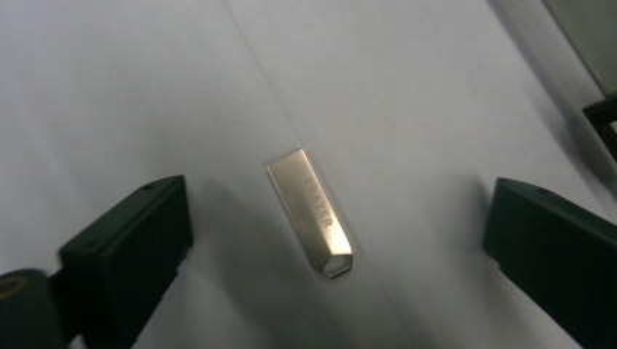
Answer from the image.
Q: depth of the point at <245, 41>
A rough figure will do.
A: 0.10m
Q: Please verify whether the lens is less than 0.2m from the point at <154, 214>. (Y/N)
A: Y
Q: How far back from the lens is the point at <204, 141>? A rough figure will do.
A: 0.10m
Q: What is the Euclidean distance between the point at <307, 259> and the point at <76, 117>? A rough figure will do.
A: 0.09m
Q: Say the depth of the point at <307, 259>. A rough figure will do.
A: 0.10m
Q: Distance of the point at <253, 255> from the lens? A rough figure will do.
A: 0.10m
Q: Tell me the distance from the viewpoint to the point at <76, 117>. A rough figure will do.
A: 0.10m
